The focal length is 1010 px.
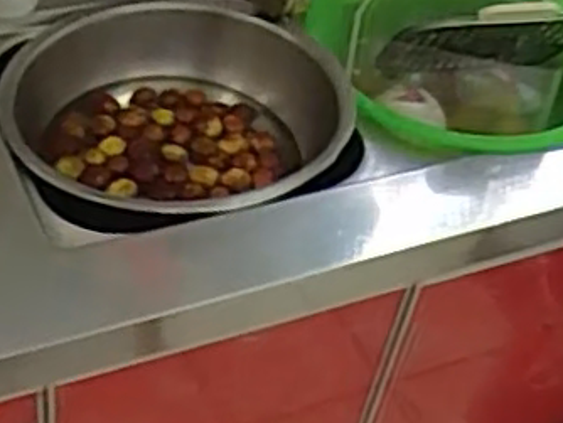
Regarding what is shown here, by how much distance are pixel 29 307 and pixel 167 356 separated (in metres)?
0.146

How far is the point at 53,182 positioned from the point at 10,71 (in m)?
0.210

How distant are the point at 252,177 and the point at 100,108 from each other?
0.209 m

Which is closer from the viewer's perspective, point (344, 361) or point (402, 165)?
point (402, 165)

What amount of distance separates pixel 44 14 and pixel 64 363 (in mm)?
481

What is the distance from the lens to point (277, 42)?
121.5 cm

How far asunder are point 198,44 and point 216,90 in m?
0.060

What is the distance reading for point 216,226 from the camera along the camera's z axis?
0.961m

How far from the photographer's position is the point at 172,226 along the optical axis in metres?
0.957

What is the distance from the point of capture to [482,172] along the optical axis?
1.119 m

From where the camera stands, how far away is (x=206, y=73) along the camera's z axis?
124.2cm

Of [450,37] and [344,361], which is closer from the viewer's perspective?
[450,37]

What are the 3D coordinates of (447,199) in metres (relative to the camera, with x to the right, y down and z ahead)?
(0.183, -0.013, 1.150)

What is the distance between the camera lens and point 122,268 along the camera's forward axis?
93.5 cm

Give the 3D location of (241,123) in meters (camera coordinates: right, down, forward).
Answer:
(-0.049, -0.106, 1.224)

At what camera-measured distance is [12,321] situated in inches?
34.97

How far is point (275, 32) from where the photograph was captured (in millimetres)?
1212

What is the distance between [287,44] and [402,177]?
0.240 metres

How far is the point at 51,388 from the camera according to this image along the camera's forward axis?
917mm

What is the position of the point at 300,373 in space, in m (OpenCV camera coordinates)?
(0.022, 0.188, 1.182)
